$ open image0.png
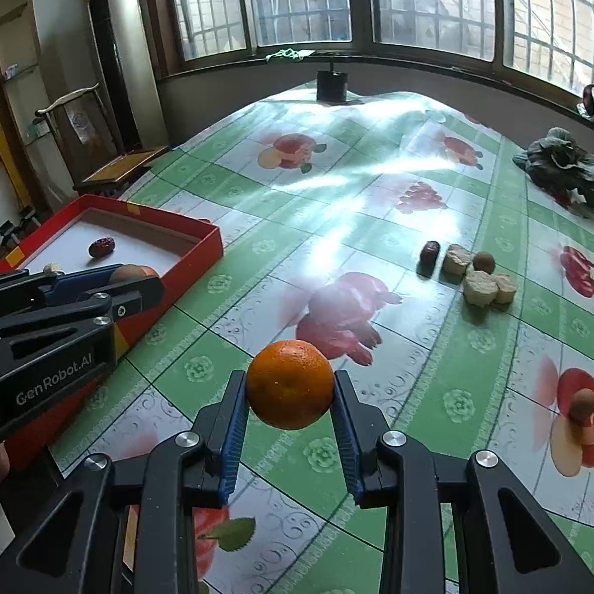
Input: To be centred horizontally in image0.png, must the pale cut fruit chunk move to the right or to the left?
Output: left
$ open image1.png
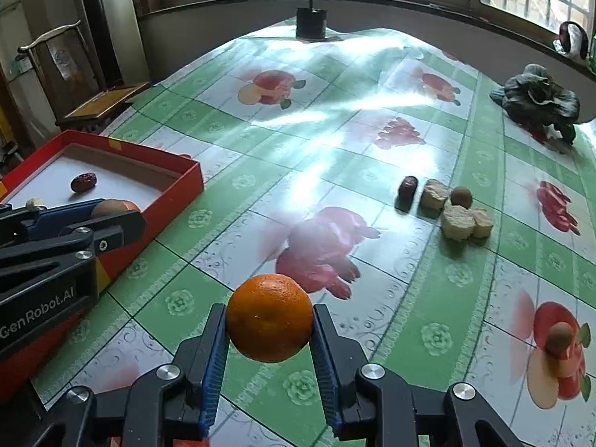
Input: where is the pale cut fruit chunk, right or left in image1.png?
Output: right
